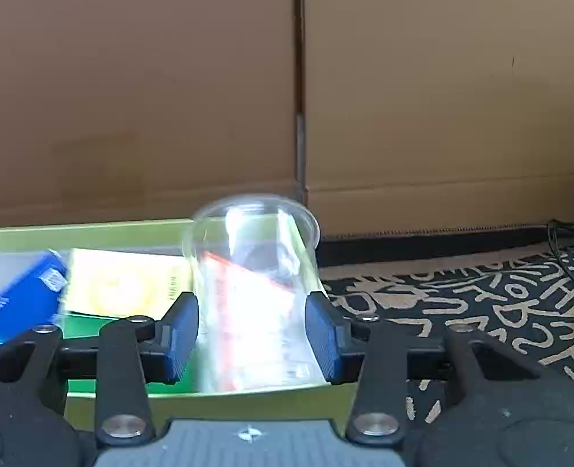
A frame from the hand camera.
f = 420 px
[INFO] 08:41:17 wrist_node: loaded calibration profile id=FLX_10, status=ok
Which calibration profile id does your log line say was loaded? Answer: The log line says calibration profile FLX_10 was loaded.
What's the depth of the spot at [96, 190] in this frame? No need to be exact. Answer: Roughly 294 millimeters.
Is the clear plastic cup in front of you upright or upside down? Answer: The clear cup looks upside down.
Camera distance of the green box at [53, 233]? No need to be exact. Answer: The green box at [53, 233] sits about 246 millimeters away.
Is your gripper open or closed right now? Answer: My gripper is open, with its two fingers apart.
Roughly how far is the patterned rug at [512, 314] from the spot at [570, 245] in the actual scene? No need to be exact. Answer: It's about 183 millimeters.
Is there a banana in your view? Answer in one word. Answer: No
